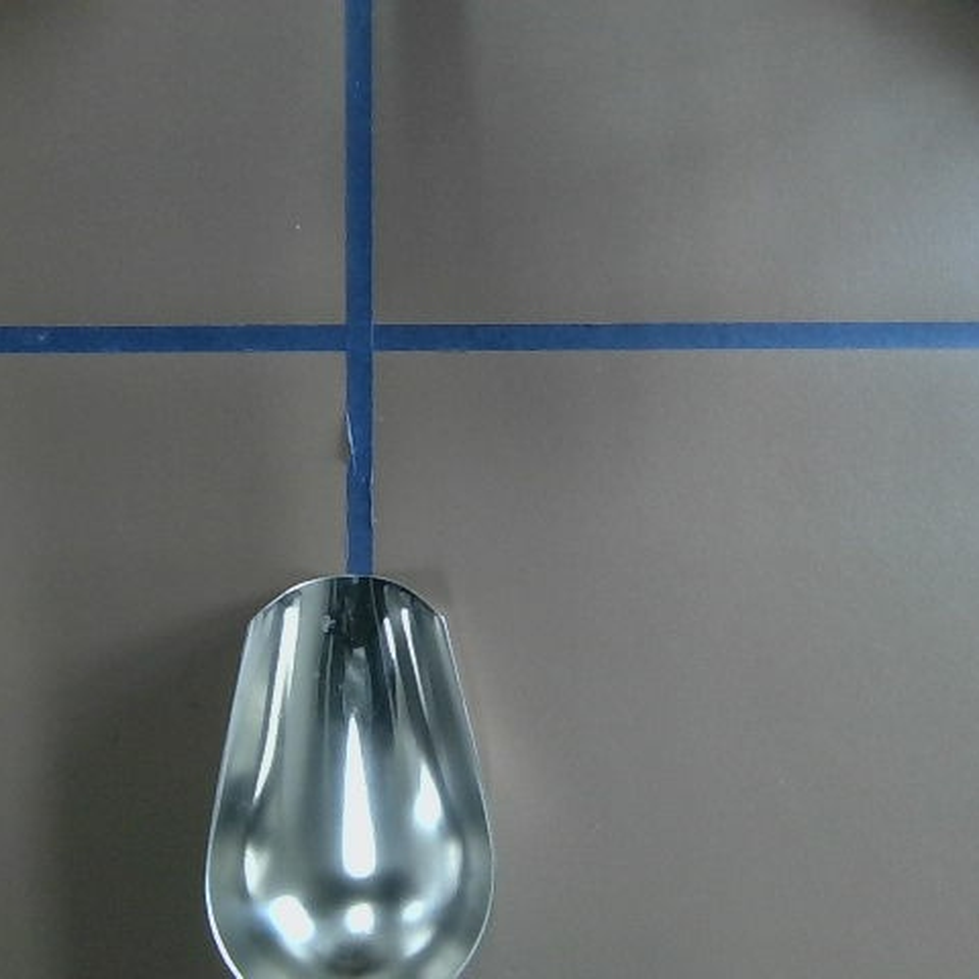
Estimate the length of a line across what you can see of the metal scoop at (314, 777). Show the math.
Physical span ≈ 9.0 cm
Edges: (221, 777), (478, 777)
Span in the image = 478 − 221 = 257 px
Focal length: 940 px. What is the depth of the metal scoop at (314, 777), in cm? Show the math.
Distance from the camera = focal length × physical span ÷ span in the image = 940 × 9.0 ÷ 257 = 32.9 cm
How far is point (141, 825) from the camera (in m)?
0.36
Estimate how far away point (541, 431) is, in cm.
35.7
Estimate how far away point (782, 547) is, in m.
0.36
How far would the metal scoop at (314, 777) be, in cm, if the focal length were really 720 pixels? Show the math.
Distance from the camera = focal length × physical span ÷ span in the image = 720 × 9.0 ÷ 257 = 25.2 cm
